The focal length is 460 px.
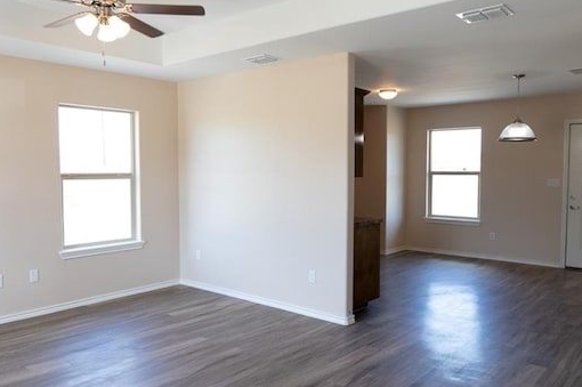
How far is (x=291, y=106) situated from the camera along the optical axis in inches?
182

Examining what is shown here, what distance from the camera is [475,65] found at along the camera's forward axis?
4776mm

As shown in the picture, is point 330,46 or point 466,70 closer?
point 330,46

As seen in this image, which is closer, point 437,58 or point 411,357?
point 411,357

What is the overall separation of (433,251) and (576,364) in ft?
15.1

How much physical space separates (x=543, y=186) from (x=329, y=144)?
427 cm

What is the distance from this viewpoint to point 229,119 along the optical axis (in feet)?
17.0

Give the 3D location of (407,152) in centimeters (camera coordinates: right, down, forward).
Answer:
(207, -73, 819)

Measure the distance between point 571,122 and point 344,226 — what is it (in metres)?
4.43

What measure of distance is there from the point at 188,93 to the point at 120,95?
2.69ft

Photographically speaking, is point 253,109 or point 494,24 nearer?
point 494,24

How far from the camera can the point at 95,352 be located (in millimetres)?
3628

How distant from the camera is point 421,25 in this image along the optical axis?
338cm

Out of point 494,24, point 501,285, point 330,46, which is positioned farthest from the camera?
point 501,285

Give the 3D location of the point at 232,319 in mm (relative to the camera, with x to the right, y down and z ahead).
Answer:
(-567, 1209, 4453)

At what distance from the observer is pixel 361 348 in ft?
12.2

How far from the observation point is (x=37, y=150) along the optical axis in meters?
4.49

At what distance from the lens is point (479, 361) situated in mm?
3476

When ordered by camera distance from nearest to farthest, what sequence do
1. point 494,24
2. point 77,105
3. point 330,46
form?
point 494,24
point 330,46
point 77,105

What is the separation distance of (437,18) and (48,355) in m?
3.82

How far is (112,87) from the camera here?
5.07 m

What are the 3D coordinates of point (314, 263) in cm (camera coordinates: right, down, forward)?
(23, 68, 451)

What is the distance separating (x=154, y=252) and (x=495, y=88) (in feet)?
16.0
